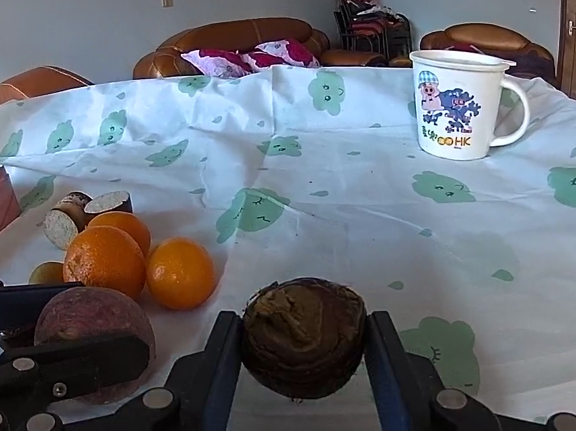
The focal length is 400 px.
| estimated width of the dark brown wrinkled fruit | 3 centimetres |
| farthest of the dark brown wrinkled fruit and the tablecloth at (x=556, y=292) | the tablecloth |
